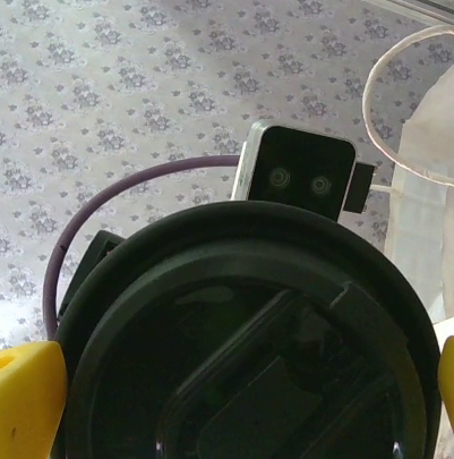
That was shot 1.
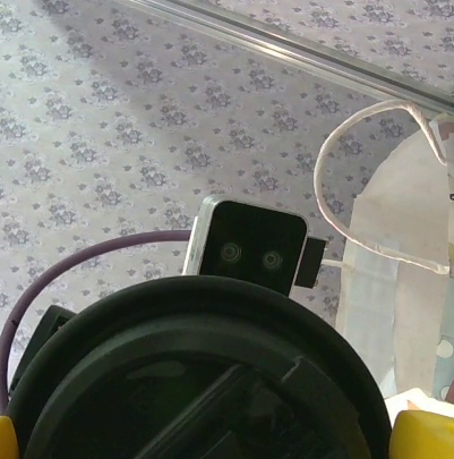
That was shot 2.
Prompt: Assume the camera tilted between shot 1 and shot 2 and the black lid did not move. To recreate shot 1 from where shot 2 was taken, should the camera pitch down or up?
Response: down

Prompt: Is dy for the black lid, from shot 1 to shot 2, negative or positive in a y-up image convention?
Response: negative

